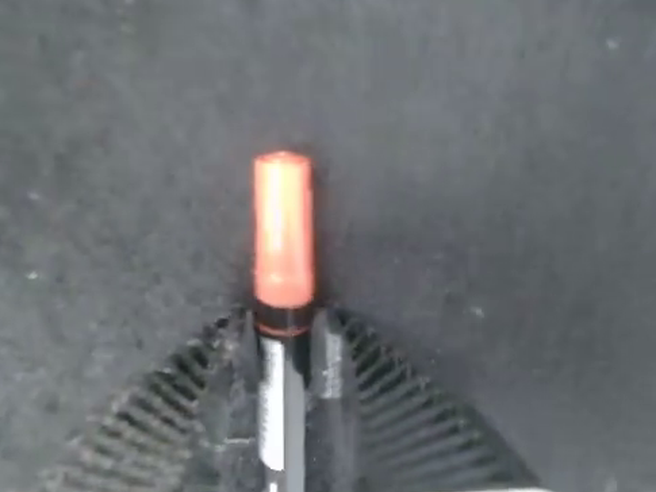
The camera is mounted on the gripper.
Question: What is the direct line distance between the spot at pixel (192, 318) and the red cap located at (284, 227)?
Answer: 2.9 cm.

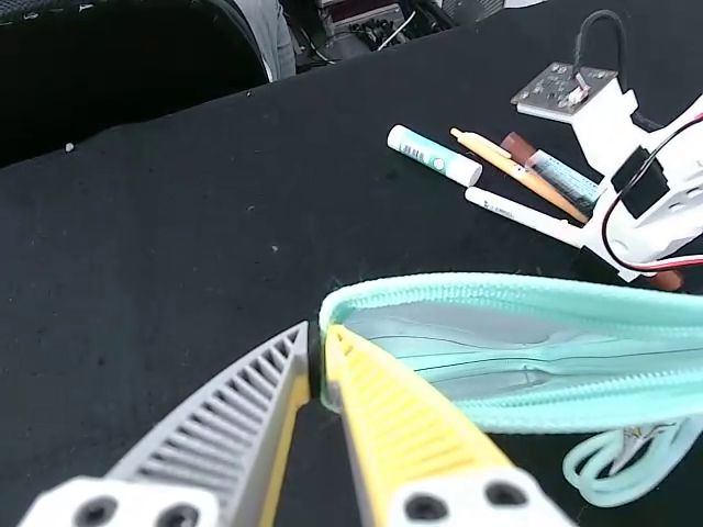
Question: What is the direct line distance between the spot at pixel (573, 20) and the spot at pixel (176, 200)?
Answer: 35.8 cm.

